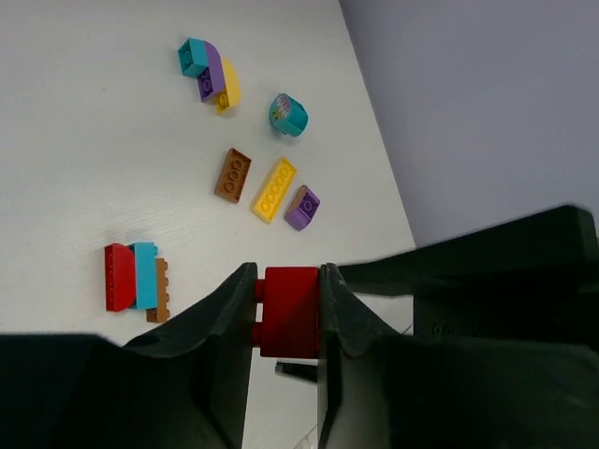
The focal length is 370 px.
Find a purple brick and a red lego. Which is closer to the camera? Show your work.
Purple brick: at (304, 205), depth ≈ 51.7 cm
Red lego: at (119, 259), depth ≈ 33.5 cm
Depths: 33.5 < 51.7
Answer: red lego
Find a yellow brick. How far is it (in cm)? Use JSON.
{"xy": [265, 206], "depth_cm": 48.5}
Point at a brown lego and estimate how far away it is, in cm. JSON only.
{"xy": [236, 167], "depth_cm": 45.7}
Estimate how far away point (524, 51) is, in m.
0.552
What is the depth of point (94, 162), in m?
0.358
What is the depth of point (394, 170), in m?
0.765
